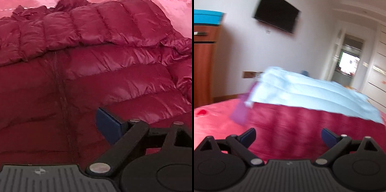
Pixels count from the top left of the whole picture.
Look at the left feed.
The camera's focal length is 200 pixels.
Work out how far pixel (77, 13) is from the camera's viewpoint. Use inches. About 11.9 inches
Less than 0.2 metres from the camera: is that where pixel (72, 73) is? Nope
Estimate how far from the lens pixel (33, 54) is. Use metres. About 0.254 metres
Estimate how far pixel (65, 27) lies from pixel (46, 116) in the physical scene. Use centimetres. About 13.9 centimetres
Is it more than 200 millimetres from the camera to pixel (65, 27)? Yep
